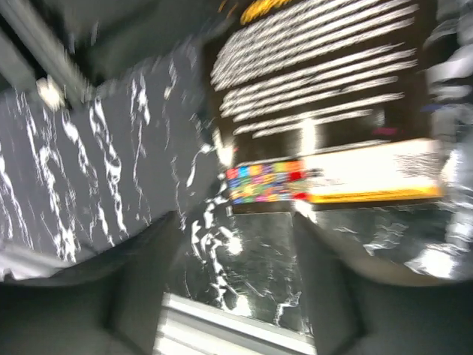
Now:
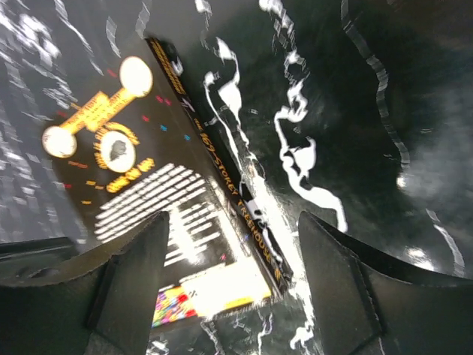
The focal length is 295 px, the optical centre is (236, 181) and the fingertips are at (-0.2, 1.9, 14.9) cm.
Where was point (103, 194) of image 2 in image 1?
[234, 21]
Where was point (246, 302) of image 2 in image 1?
[393, 196]
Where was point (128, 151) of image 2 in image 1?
out of view
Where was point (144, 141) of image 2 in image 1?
out of view
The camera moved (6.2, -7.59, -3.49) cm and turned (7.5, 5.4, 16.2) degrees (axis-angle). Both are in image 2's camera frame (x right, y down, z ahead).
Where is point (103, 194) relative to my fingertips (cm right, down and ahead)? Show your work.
In image 1: (234, 21)
Lens distortion: small
With the camera's turn undone = (234, 21) rotated by (-7.5, -5.4, -16.2) degrees = (170, 76)
Parallax in y = 76 - 194 = -118 px
Pixels from centre = 76 - 181 = -105 px
Depth = (focal length * move down - pixels from centre * move ahead) / parallax = (295 * (-7.59) - (-105) * (-3.49)) / (-118) = (-2239.05 - 366.45) / (-118) = -2605.5 / (-118) = 22.1 cm
Right of the camera = (x - centre x) * depth / focal length = (103 - 236) * 22.1 / 295 = -10.0 cm
Down from the camera = (y - centre y) * depth / focal length = (194 - 181) * 22.1 / 295 = 1.0 cm
From the fingertips = (right, down, depth) - fingertips = (-10.0, 1.0, 22.1) - (-0.2, 1.9, 14.9) = (-9.8, -0.9, 7.2) cm
Would closing now pinch that exact spot? no
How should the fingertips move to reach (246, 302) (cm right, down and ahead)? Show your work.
In image 1: (393, 196)
Lens distortion: small
With the camera's turn undone = (393, 196) rotated by (-7.5, -5.4, -16.2) degrees = (363, 194)
Parallax in x = 363 - 246 = 117 px
Pixels from centre = 363 - 236 = 127 px
Depth = (focal length * move right - pixels from centre * move ahead) / parallax = (295 * 6.2 - 127 * (-3.49)) / 117 = (1829 - (-443.23)) / 117 = 2272.23 / 117 = 19.4 cm
Right of the camera = (x - centre x) * depth / focal length = (246 - 236) * 19.4 / 295 = 0.7 cm
Down from the camera = (y - centre y) * depth / focal length = (302 - 181) * 19.4 / 295 = 8.0 cm
From the fingertips = (right, down, depth) - fingertips = (0.7, 8.0, 19.4) - (-0.2, 1.9, 14.9) = (0.9, 6.1, 4.5) cm
Would closing now pinch that exact spot? no
